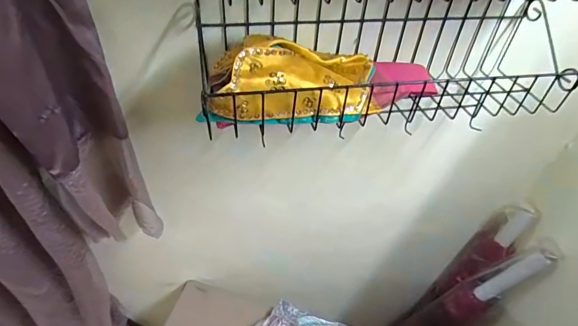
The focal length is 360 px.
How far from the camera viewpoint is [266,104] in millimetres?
338

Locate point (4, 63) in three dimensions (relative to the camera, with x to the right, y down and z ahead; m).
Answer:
(-0.239, -0.084, 0.302)

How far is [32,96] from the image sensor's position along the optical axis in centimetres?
33.2

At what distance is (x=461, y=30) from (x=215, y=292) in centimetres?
61.9

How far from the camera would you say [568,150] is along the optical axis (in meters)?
0.643

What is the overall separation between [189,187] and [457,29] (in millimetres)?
441

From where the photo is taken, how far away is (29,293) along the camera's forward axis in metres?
0.575

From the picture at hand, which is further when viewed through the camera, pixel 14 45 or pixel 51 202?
pixel 51 202

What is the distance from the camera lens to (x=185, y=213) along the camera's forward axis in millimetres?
662

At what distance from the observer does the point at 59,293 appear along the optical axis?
615 millimetres

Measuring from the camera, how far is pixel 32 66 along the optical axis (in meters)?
0.322

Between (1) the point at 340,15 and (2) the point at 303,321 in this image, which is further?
(2) the point at 303,321

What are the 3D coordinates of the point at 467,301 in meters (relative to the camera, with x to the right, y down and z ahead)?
(0.409, 0.318, 0.823)

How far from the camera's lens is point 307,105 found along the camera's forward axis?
1.143 feet

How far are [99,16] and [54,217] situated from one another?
0.264 m

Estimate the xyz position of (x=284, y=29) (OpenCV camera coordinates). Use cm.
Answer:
(-0.5, -15.0, 40.3)

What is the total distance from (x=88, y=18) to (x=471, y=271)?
86.8cm

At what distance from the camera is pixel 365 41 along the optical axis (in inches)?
17.00

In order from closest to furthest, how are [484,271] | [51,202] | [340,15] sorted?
[340,15] → [51,202] → [484,271]

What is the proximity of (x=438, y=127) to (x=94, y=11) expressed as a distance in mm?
475

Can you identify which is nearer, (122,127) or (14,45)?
(14,45)

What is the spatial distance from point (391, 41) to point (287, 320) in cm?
50.1

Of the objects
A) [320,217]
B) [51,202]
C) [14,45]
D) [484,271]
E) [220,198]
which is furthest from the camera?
[484,271]
